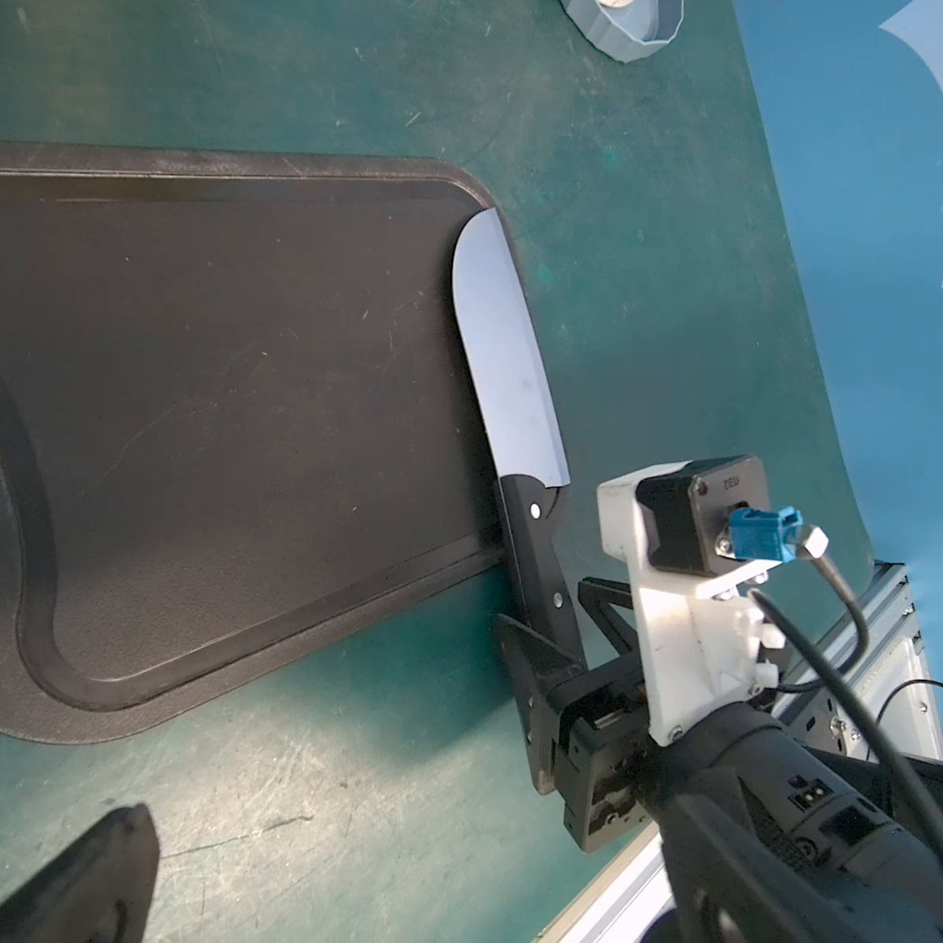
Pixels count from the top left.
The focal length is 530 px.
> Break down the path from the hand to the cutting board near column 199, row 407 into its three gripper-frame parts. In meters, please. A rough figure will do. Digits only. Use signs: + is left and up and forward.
(0.09, 0.02, 0.15)
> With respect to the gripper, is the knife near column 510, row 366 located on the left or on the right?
right
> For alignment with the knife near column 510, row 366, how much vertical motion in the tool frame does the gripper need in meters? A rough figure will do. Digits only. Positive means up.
0.02
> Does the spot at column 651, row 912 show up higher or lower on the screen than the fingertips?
lower
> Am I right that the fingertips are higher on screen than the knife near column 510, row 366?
no
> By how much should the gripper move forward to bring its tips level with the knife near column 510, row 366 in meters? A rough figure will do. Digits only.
0.23
